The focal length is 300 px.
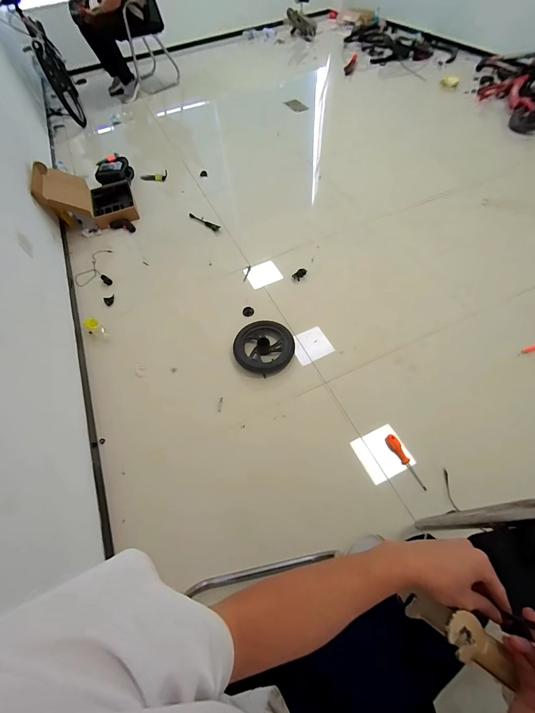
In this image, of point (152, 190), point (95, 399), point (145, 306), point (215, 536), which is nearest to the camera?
point (215, 536)

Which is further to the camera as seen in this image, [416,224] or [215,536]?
[416,224]

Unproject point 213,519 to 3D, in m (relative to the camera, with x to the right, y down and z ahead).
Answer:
(-0.205, 0.614, 1.117)

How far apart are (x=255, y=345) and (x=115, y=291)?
2.862 feet

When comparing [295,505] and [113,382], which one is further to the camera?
[113,382]

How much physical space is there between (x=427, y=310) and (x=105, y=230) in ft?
6.185

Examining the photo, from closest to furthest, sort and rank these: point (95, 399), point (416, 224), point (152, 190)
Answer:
point (95, 399) < point (416, 224) < point (152, 190)

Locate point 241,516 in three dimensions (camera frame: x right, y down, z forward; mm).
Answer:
(-100, 628, 1166)

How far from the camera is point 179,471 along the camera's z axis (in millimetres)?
1133

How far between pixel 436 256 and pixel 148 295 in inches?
59.37

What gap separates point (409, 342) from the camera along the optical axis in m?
1.276

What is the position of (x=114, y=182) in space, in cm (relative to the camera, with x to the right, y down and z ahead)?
(-106.4, -121.2, 206.2)

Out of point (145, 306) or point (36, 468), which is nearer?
point (36, 468)

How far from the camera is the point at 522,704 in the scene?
1.046 ft

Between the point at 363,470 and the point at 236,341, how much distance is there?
2.382 ft

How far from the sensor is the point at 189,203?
1921mm

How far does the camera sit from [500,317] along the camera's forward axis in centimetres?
126.0

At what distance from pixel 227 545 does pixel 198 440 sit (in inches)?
15.87

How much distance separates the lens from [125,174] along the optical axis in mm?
2040

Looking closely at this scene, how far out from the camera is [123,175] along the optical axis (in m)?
2.021

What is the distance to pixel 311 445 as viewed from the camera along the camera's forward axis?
3.940 ft

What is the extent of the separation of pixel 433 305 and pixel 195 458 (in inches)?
48.32

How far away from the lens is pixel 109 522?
1.001 metres
